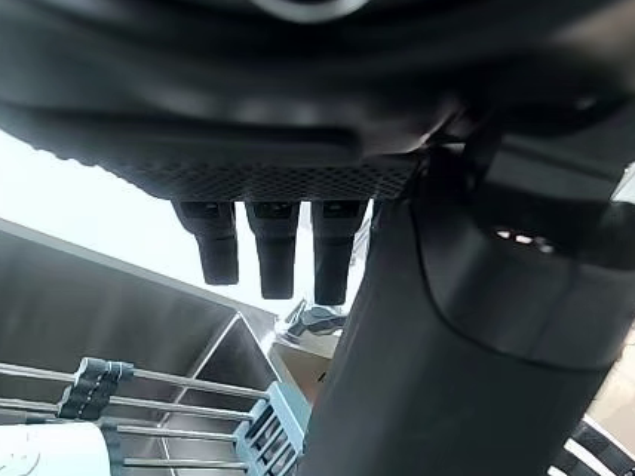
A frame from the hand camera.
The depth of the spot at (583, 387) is 6.2 cm.
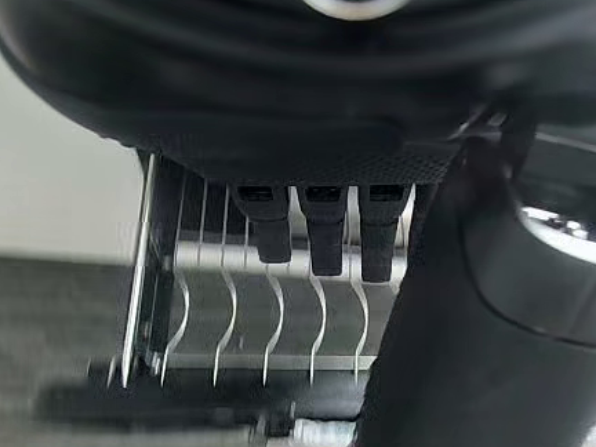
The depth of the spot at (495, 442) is 5.9 cm.
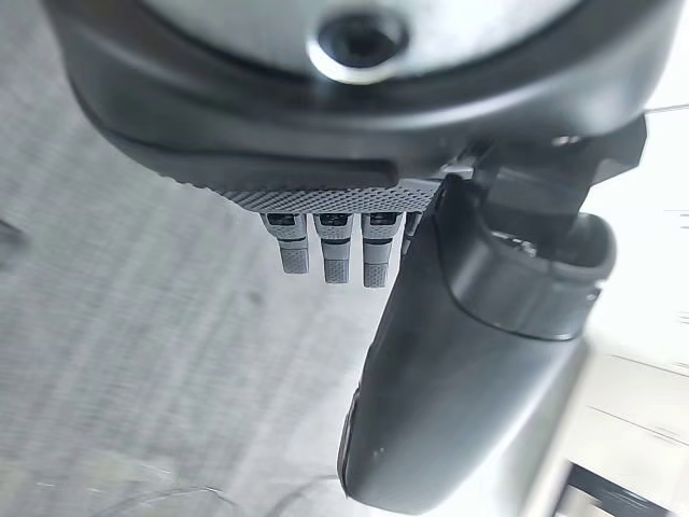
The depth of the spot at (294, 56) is 5.0 cm.
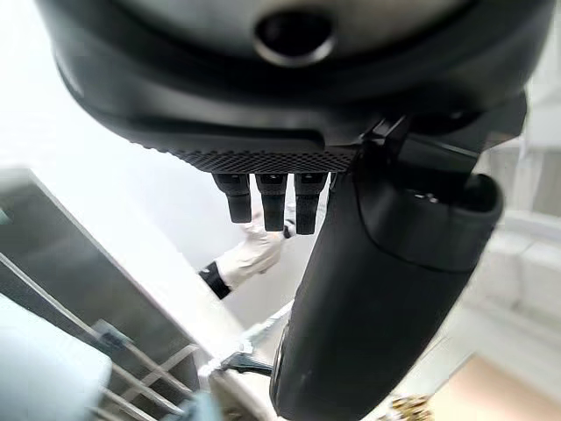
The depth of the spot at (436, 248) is 6.2 cm.
